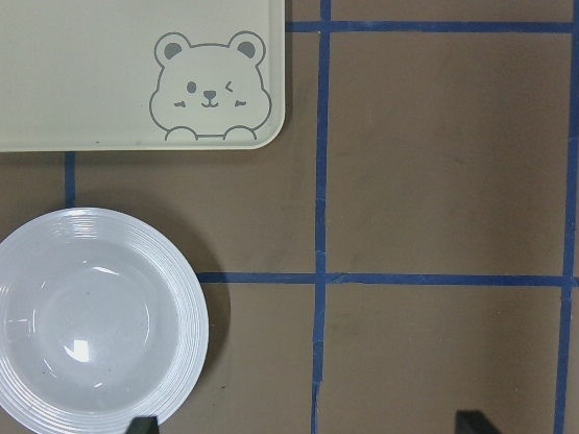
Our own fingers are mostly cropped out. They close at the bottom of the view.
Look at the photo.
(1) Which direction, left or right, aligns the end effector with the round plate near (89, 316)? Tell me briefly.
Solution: Left, as far as I can tell.
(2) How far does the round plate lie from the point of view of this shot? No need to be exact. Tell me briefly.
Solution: 19 inches, roughly.
